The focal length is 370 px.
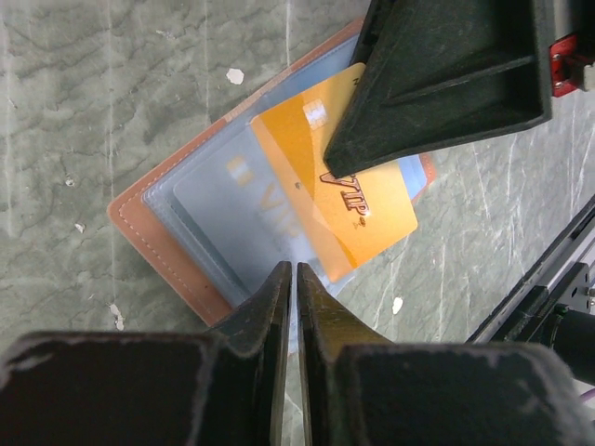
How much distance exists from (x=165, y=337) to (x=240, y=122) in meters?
0.117

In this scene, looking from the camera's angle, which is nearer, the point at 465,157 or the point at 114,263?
the point at 114,263

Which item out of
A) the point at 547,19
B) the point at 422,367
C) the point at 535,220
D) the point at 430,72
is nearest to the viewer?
the point at 422,367

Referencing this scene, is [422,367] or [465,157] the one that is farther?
[465,157]

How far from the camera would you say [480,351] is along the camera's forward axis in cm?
3.3

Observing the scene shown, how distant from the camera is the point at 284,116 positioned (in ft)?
0.479

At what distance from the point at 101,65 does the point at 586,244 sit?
1.662 feet

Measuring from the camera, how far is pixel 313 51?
173 millimetres

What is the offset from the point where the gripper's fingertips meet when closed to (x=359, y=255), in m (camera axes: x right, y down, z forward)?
(0.029, -0.004, 0.027)

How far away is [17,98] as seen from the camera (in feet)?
0.363

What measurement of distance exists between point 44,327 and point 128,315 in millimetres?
26

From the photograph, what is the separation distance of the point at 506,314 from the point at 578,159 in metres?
0.197

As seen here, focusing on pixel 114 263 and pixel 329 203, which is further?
pixel 329 203

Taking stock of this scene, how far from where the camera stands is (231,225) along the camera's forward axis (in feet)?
0.459

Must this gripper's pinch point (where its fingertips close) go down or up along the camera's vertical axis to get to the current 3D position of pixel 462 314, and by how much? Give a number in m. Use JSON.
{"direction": "down", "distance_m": 0.048}

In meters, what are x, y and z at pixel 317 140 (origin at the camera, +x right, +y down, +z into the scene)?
(0.009, -0.035, 0.152)

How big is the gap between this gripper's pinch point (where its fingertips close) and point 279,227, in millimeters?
20

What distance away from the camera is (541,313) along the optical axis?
34.7 cm

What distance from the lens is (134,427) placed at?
2.9 cm

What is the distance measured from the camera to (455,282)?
26.1cm

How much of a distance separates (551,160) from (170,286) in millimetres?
366

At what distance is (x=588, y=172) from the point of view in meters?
0.407

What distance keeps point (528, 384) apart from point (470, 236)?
26.1cm

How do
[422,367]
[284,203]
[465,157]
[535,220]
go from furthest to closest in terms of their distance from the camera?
[535,220], [465,157], [284,203], [422,367]

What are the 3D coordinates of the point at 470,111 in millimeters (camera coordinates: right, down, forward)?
(65, -42, 135)

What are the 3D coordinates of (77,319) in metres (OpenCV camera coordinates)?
(-0.076, 0.032, 0.125)

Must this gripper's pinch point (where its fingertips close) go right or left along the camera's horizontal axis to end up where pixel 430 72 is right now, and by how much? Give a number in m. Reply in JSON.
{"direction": "right", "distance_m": 0.046}
